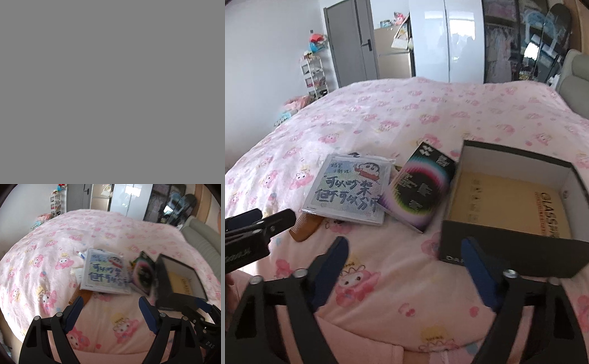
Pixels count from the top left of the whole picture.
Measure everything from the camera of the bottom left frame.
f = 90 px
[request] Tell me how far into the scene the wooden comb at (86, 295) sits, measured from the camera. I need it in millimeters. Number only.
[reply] 256
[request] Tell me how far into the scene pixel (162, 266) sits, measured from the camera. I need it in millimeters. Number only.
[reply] 316
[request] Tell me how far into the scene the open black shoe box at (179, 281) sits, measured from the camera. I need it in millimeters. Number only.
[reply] 370
